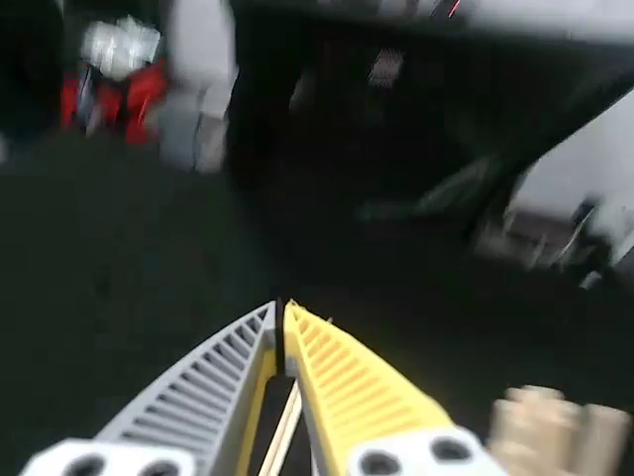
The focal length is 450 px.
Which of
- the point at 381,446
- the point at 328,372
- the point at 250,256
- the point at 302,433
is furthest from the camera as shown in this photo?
the point at 250,256

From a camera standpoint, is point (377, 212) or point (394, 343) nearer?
point (394, 343)

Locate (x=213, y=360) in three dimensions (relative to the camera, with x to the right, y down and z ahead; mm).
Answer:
(-21, 29, 101)

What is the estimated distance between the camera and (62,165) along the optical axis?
19.05 inches

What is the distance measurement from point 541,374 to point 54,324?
0.391 meters

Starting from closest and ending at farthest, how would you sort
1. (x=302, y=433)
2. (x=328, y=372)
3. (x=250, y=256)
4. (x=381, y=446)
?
(x=381, y=446) < (x=328, y=372) < (x=302, y=433) < (x=250, y=256)

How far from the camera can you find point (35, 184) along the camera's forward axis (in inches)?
17.93

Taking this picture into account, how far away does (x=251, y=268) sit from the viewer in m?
0.414

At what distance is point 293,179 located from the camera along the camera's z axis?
52.3 cm

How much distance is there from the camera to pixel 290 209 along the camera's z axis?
19.05 inches

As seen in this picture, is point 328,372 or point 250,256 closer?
point 328,372

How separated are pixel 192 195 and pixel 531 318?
0.354m

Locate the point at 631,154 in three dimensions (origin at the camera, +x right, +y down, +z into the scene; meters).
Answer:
(0.903, -0.216, 1.250)

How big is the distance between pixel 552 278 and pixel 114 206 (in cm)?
44.7

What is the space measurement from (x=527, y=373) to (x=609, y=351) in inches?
3.71

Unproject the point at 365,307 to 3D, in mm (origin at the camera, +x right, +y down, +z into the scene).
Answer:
(52, 67, 399)

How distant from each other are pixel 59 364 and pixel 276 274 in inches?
7.18

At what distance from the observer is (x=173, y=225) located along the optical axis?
440mm

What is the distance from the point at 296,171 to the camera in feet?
1.764

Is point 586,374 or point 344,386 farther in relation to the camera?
point 586,374

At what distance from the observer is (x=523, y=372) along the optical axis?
374 mm

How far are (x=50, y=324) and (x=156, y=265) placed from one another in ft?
0.304

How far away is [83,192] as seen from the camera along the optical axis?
1.498ft
